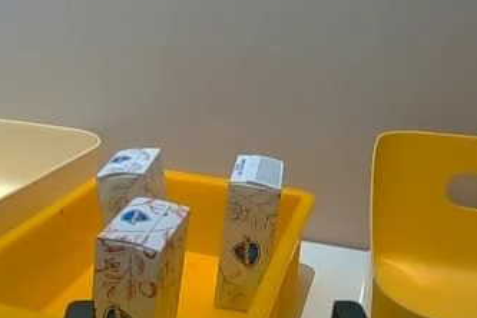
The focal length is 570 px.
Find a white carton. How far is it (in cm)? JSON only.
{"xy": [255, 184], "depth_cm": 37.1}
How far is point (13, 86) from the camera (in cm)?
59.6
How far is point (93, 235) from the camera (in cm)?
46.4
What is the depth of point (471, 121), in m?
0.449
